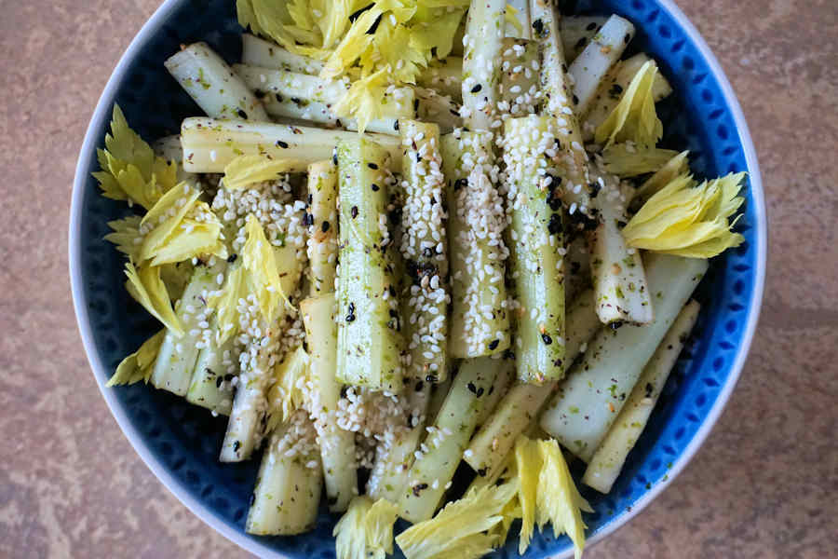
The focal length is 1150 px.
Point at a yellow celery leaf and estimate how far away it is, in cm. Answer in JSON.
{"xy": [688, 218], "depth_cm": 29.1}
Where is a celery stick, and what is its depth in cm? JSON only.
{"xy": [535, 248], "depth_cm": 28.7}
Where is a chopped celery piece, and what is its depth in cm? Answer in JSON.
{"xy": [617, 361], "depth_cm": 29.9}
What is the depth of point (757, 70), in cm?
35.7
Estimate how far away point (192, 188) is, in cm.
30.5
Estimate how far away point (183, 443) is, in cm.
31.2
